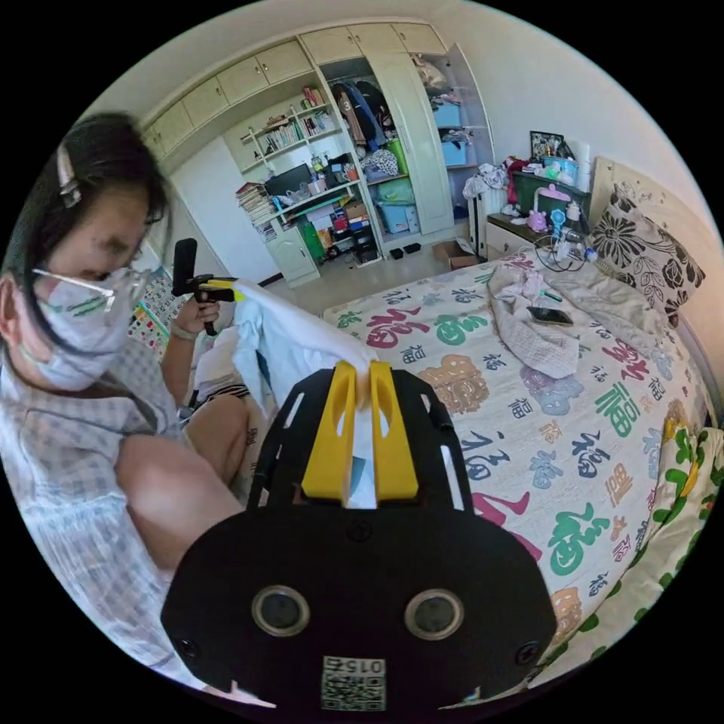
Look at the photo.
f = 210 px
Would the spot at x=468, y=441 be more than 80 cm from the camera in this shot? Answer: No.
